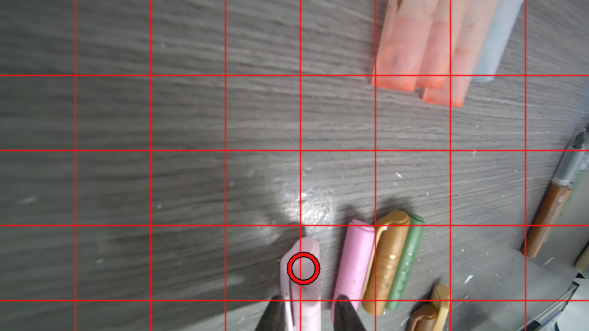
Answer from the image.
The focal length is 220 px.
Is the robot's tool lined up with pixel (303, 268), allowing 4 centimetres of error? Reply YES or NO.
YES
